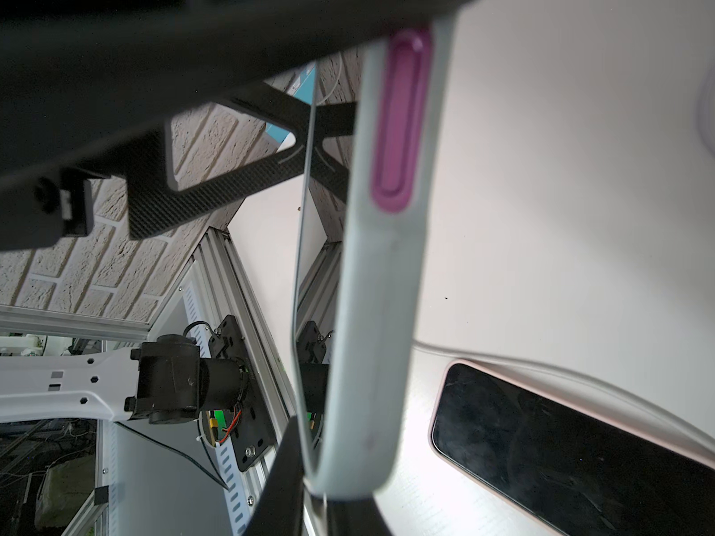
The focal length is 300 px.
front-most of the surface at [187, 286], the surface at [515, 168]:
The surface at [515, 168].
the surface at [506, 344] distance from viewpoint:
0.259 m.
farther-by the surface at [81, 318] vs the surface at [163, 168]:
0.469 m.
3D distance between the surface at [45, 325] and the surface at [163, 168]:
0.704 m.
depth to the surface at [247, 391]:
0.399 m.
the surface at [45, 325] depth estimate:
0.519 m.
distance the surface at [515, 168] to the surface at [506, 344]:
0.144 m.
